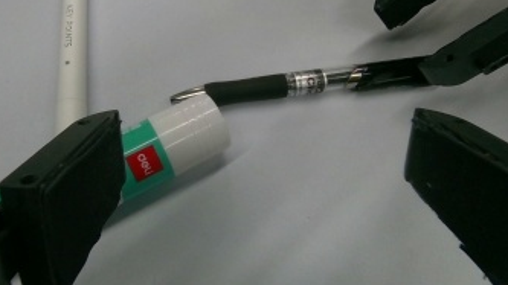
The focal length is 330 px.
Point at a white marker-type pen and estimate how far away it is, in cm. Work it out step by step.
Location: (72, 75)
Edges: (61, 36), (85, 37)
Apparent span = √((85 - 61)² + (37 - 36)²) = 24 px
Actual span ≈ 1.1 cm
Distance = focal length · actual span / apparent span = 330 · 1.1 / 24 = 15.1 cm
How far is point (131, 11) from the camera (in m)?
0.189
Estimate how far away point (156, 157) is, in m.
0.120
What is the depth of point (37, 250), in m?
0.063
